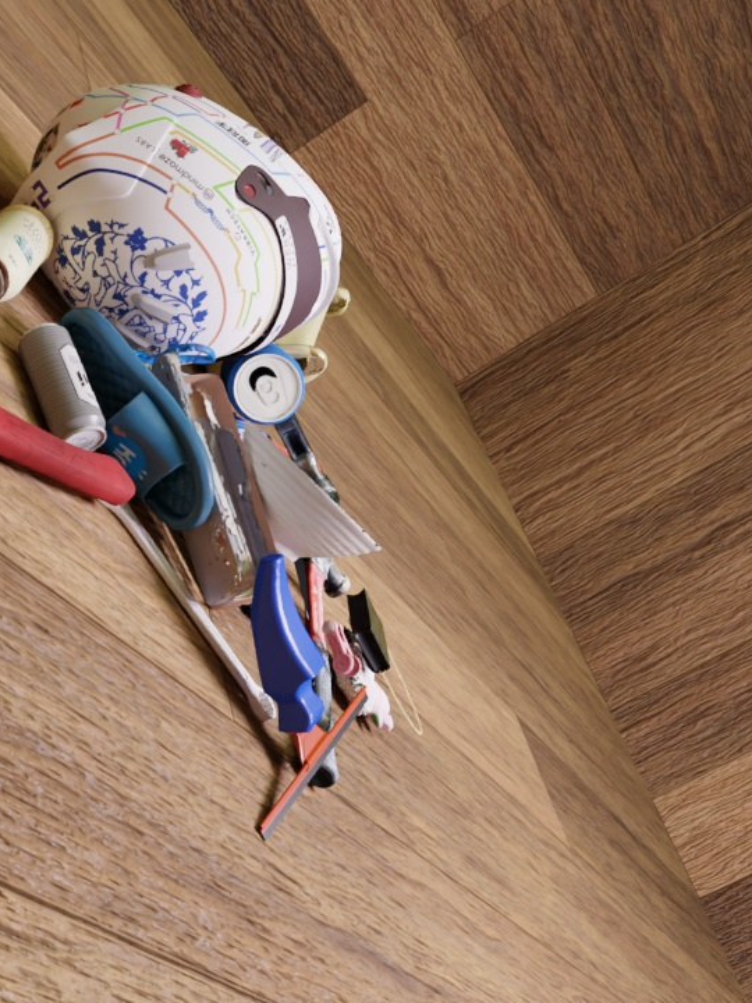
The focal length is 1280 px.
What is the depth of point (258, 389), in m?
1.306
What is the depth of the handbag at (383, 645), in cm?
133.8
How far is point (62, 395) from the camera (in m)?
1.008
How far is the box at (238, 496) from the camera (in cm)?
112.1
